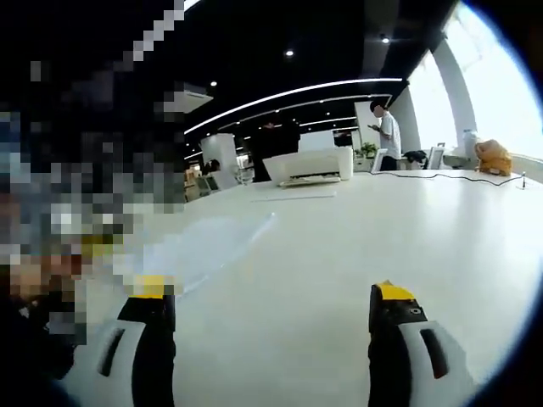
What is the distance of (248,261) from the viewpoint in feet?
0.74

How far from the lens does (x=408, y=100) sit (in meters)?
2.86

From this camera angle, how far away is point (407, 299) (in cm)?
6.5

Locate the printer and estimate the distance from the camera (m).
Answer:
[310, 165], 0.808 m

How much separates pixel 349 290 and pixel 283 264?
8.7 cm

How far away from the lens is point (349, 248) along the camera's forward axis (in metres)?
0.21

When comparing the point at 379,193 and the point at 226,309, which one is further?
the point at 379,193

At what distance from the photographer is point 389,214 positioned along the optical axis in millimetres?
281

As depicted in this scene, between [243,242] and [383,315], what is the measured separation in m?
0.24

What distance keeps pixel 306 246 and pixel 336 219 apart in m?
0.11

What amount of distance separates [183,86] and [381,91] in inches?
199.19

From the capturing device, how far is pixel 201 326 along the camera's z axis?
0.390 feet

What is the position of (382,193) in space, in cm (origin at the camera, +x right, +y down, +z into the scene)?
(30.6, -3.6, 43.0)

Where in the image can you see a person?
[389, 136]

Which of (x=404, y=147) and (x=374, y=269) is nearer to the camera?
(x=374, y=269)

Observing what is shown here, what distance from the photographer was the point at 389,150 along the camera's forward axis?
210.8 centimetres

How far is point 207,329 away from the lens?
0.377ft

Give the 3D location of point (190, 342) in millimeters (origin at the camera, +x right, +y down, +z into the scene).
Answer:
(-64, 107, 100)

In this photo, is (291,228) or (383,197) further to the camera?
(383,197)
